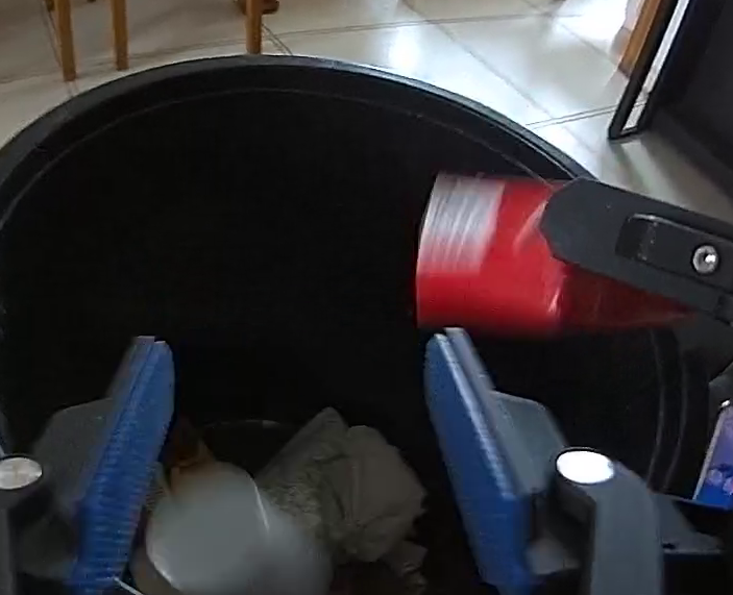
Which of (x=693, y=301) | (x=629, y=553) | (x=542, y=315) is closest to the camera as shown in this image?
(x=629, y=553)

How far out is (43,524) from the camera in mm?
72

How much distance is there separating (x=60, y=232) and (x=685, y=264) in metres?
0.218

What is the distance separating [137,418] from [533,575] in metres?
0.062

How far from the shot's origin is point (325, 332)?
0.388 m

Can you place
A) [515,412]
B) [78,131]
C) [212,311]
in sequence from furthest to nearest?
[212,311]
[78,131]
[515,412]

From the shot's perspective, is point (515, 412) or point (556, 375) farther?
point (556, 375)

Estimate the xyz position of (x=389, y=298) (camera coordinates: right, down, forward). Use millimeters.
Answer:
(13, 1, 372)

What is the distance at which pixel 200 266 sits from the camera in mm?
332

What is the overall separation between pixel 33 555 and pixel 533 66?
7.560ft

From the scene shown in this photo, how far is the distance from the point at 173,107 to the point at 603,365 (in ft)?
0.712

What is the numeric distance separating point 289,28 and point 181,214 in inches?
71.48

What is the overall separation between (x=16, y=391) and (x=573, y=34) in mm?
2670

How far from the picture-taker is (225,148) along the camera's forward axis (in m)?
0.300

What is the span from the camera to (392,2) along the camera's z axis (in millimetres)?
2233

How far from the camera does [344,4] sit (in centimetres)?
213.8

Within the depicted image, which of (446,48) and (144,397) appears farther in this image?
(446,48)

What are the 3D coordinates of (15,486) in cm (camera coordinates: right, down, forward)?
(-4.5, 2.7, 7.3)

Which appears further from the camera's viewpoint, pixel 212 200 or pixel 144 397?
pixel 212 200

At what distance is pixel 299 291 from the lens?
0.371m

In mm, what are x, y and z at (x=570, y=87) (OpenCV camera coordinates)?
(727, -707, 2084)

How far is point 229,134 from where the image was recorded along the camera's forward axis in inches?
11.69

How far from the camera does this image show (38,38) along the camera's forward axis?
1.570m
